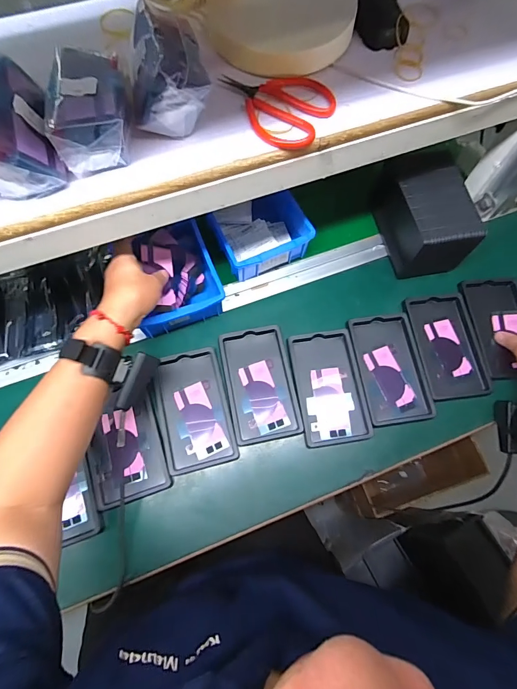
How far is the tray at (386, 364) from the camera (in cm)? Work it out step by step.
Opposite edges: (377, 316), (405, 423)
Physical size ≈ 16.2 cm
Size in the image = √((405 - 377)² + (423 - 316)²) = 111 px
Focal length ≈ 350 px
Distance from the camera = focal length · physical size / size in the image = 350 · 16.2 / 111 = 51.1 cm
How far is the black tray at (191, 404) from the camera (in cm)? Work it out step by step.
Opposite edges: (178, 354), (204, 468)
Physical size ≈ 16.3 cm
Size in the image = √((204 - 178)² + (468 - 354)²) = 117 px
Distance from the camera = focal length · physical size / size in the image = 350 · 16.3 / 117 = 48.8 cm
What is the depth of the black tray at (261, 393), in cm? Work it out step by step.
Opposite edges: (248, 330), (270, 441)
Physical size ≈ 16.2 cm
Size in the image = √((270 - 248)² + (441 - 330)²) = 113 px
Distance from the camera = focal length · physical size / size in the image = 350 · 16.2 / 113 = 50.2 cm
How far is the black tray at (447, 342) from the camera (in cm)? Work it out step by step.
Opposite edges: (431, 297), (463, 398)
Physical size ≈ 16.2 cm
Size in the image = √((463 - 431)² + (398 - 297)²) = 106 px
Distance from the camera = focal length · physical size / size in the image = 350 · 16.2 / 106 = 53.5 cm
